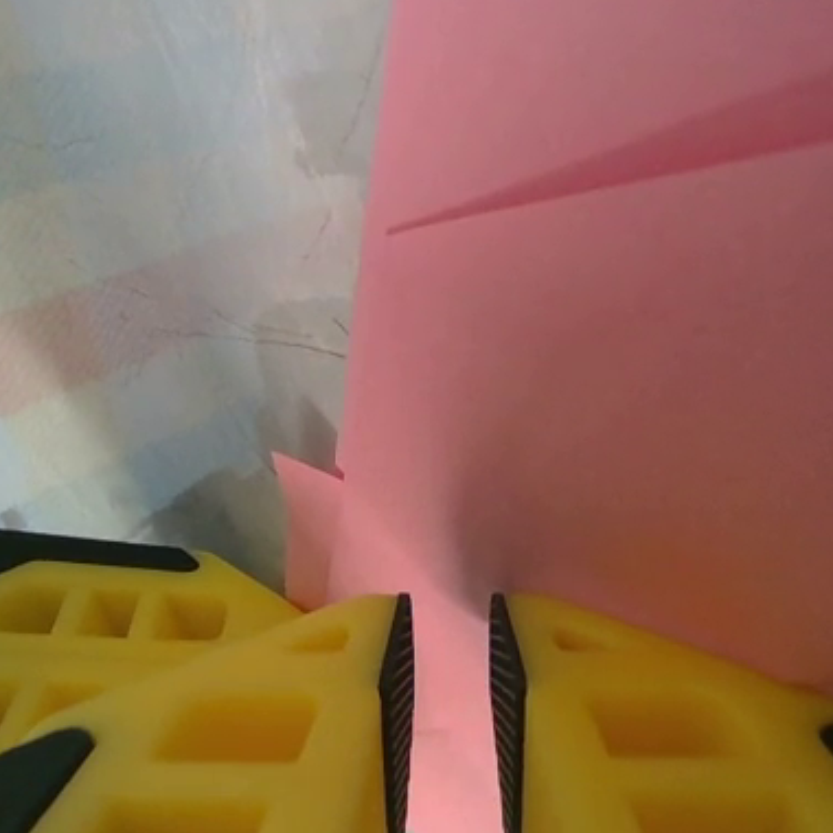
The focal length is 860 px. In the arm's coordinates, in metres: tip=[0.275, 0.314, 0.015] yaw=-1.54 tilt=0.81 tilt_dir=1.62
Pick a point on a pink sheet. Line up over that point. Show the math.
Pink sheet: pixel (752, 347)
Spot straight below the gripper: (479, 617)
Gap right in the image ≈ 0.025 m
Gap up in the image ≈ 0.044 m
Image right, in the arm's axes = (cos(yaw), sin(yaw)) = (cos(-1.54), sin(-1.54)) = (0.031, -1.000)
Image up, in the arm's axes = (-sin(yaw), cos(yaw)) = (1.000, 0.031)
Move = gap right × image right + gap up × image up = 0.025 × (0.031, -1.000) + 0.044 × (1.000, 0.031) = (0.045, -0.024) m
Goal = tip + move = (0.275, 0.314) + (0.045, -0.024) = (0.320, 0.290) m
Distance to move = √(0.045² + (-0.024)²) = 0.051 m
Lined up already (within 0.02 m)? 0.051 ≥ 0.02, so no
